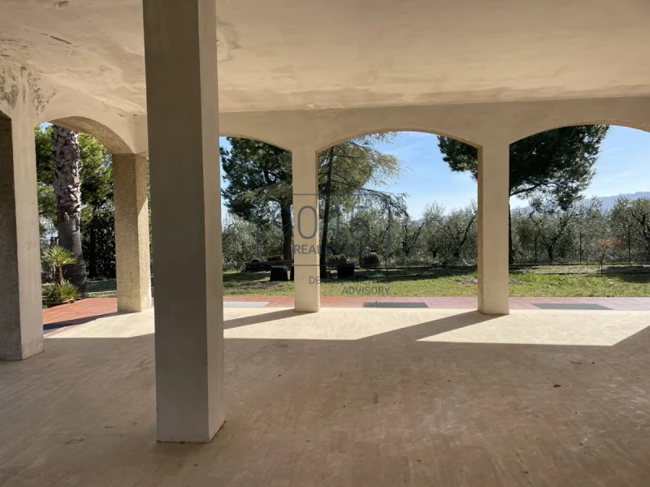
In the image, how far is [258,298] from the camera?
9531mm

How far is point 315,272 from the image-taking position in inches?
282

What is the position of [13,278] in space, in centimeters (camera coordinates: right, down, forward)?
(-354, 40, 483)

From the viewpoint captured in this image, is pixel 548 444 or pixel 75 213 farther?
pixel 75 213

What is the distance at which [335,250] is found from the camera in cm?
1393

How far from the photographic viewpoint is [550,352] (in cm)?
482

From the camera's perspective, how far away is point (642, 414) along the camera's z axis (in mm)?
3182

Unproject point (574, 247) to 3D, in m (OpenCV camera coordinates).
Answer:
(8.43, 0.12, 14.34)

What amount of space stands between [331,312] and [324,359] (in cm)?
251

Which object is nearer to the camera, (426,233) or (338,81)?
(338,81)

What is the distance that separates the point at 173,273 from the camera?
2721mm

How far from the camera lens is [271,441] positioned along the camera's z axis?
2828 mm

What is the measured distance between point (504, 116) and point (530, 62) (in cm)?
170

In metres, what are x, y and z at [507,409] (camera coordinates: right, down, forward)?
(1.42, 1.29, 3.30)

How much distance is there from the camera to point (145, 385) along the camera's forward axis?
399cm

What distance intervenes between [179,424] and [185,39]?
2.46 m

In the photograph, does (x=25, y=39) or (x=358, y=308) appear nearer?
(x=25, y=39)

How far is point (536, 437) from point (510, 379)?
3.86ft

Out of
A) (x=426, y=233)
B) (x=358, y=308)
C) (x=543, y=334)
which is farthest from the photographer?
(x=426, y=233)

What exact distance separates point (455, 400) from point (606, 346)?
107 inches

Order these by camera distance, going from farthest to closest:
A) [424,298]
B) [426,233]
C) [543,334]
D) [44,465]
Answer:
1. [426,233]
2. [424,298]
3. [543,334]
4. [44,465]

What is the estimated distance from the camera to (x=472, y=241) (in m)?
14.6

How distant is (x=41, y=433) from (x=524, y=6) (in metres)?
5.12
